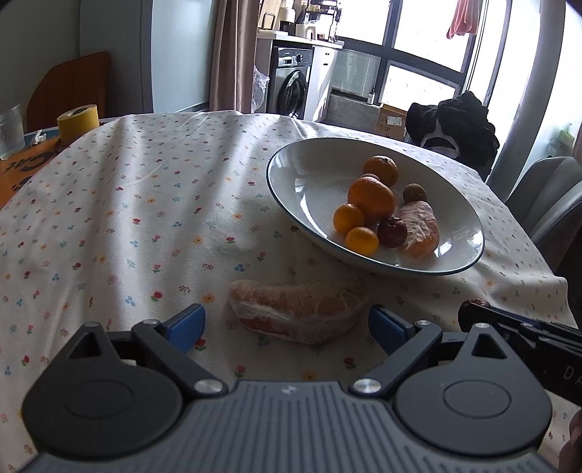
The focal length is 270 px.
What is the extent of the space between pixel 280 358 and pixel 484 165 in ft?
3.90

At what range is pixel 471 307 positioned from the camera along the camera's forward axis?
0.13m

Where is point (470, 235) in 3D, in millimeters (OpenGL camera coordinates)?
(164, 6, -203)

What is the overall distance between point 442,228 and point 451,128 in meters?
0.97

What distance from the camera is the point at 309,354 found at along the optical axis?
5.73 inches

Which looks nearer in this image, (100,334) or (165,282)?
(100,334)

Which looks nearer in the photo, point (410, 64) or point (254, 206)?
point (254, 206)

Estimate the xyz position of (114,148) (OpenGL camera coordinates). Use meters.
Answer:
(-0.233, 0.127, -0.295)

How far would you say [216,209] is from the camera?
0.22 m

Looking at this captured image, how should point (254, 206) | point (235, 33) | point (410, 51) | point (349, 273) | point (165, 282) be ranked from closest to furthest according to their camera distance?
point (165, 282), point (349, 273), point (254, 206), point (235, 33), point (410, 51)

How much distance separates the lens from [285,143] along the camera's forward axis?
0.35 meters

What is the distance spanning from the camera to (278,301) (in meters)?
0.15

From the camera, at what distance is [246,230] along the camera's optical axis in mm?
215

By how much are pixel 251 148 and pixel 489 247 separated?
31.1cm

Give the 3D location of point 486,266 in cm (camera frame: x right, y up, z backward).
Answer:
(20.0, -2.4, -21.7)

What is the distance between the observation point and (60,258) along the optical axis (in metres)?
0.16

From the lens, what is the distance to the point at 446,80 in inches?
74.77

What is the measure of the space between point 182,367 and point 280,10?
7.165ft

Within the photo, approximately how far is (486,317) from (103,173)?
379mm

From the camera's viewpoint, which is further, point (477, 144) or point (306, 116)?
point (306, 116)

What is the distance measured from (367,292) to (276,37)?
154.9cm

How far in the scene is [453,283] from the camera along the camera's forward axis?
195 millimetres

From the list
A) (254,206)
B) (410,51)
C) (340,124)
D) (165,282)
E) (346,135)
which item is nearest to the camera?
(165,282)
